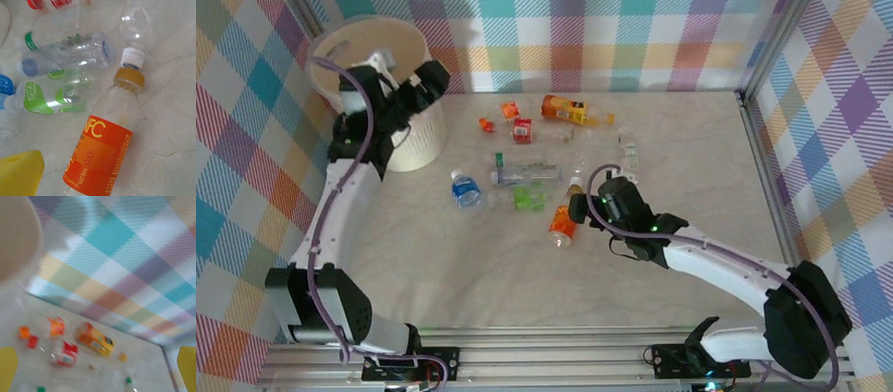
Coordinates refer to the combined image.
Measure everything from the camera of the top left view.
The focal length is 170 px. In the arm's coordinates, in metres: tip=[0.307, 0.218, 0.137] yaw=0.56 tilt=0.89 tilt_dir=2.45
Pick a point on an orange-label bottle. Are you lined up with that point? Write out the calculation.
Orange-label bottle: pixel (101, 158)
Spot straight below the gripper: (162, 158)
Gap right in the picture ≈ -0.053 m
Gap up in the picture ≈ 0.000 m
Picture right, in the arm's axes = (cos(yaw), sin(yaw)) = (cos(0.56), sin(0.56)) = (0.847, 0.531)
Picture up, in the arm's axes = (-sin(yaw), cos(yaw)) = (-0.531, 0.847)
Move = gap right * picture right + gap up * picture up = -0.053 * (0.847, 0.531) + 0.000 * (-0.531, 0.847) = (-0.045, -0.028) m
Target = tip + move = (0.307, 0.218) + (-0.045, -0.028) = (0.262, 0.190) m
Distance to move = sqrt((-0.045)^2 + (-0.028)^2) = 0.053 m
Lined up (within 0.02 m)? 0.053 >= 0.02, so no
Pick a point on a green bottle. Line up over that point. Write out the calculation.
Green bottle: pixel (44, 99)
Spot straight below the gripper: (162, 158)
Gap right in the picture ≈ -0.143 m
Gap up in the picture ≈ 0.077 m
Picture right, in the arm's axes = (cos(yaw), sin(yaw)) = (cos(0.56), sin(0.56)) = (0.847, 0.531)
Picture up, in the arm's axes = (-sin(yaw), cos(yaw)) = (-0.531, 0.847)
Move = gap right * picture right + gap up * picture up = -0.143 * (0.847, 0.531) + 0.077 * (-0.531, 0.847) = (-0.162, -0.011) m
Target = tip + move = (0.307, 0.218) + (-0.162, -0.011) = (0.145, 0.207) m
Distance to move = sqrt((-0.162)^2 + (-0.011)^2) = 0.162 m
Lined up before the move (within 0.02 m)? 0.162 >= 0.02, so no
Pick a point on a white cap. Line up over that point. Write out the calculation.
White cap: pixel (133, 57)
Spot straight below the gripper: (162, 158)
Gap right in the picture ≈ -0.020 m
Gap up in the picture ≈ 0.126 m
Picture right, in the arm's axes = (cos(yaw), sin(yaw)) = (cos(0.56), sin(0.56)) = (0.847, 0.531)
Picture up, in the arm's axes = (-sin(yaw), cos(yaw)) = (-0.531, 0.847)
Move = gap right * picture right + gap up * picture up = -0.020 * (0.847, 0.531) + 0.126 * (-0.531, 0.847) = (-0.084, 0.096) m
Target = tip + move = (0.307, 0.218) + (-0.084, 0.096) = (0.223, 0.314) m
Distance to move = sqrt((-0.084)^2 + 0.096^2) = 0.128 m
Lined up before the move (within 0.02 m)? 0.128 >= 0.02, so no
